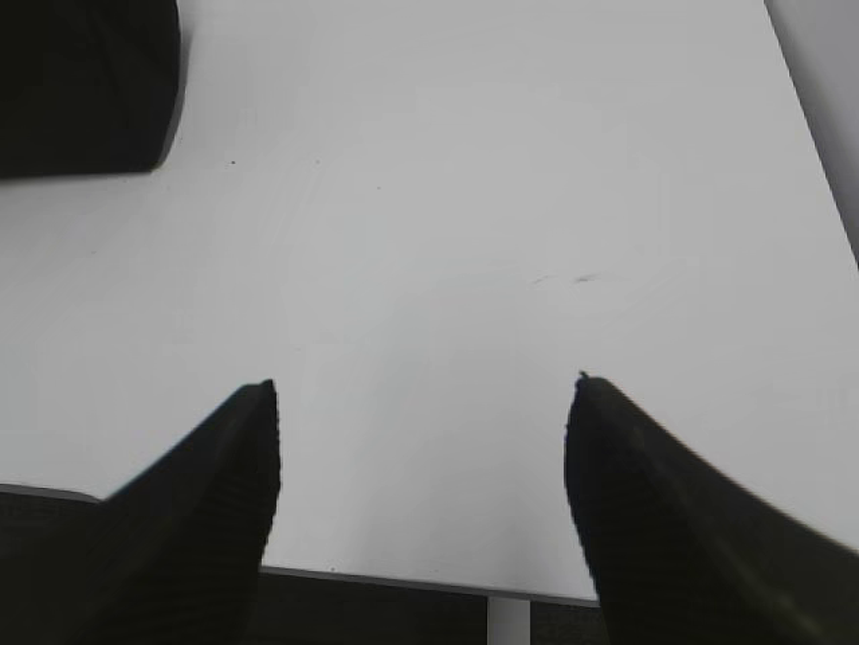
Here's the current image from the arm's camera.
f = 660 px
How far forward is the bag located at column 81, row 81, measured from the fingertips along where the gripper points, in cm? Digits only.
31.0
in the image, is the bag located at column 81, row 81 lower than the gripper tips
no
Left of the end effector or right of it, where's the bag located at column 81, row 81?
left
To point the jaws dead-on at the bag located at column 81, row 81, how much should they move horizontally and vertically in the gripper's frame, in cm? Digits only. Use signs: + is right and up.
-19.5, 2.8
